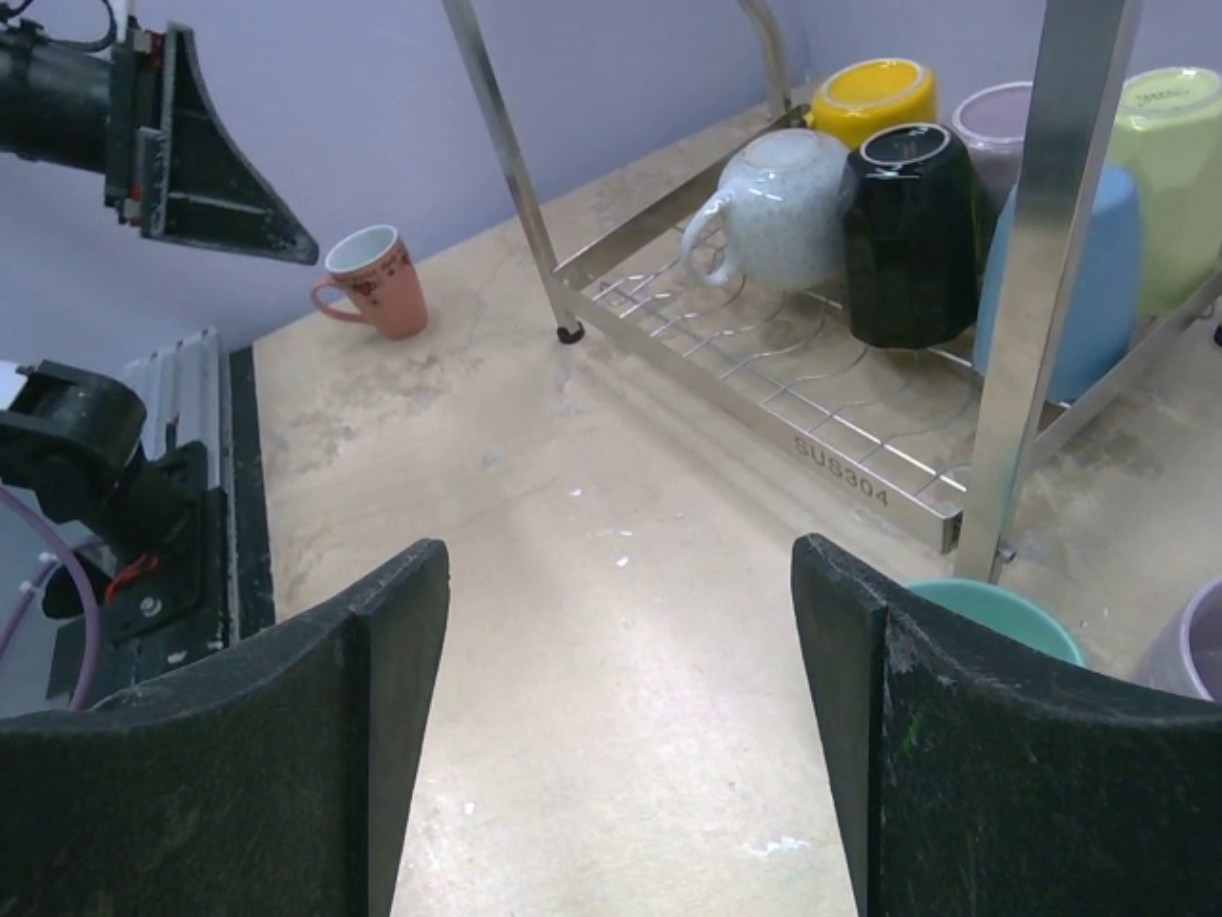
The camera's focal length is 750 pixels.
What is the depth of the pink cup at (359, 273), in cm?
67.0
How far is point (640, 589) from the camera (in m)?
0.455
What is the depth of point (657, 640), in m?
0.429
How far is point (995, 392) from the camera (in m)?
0.283
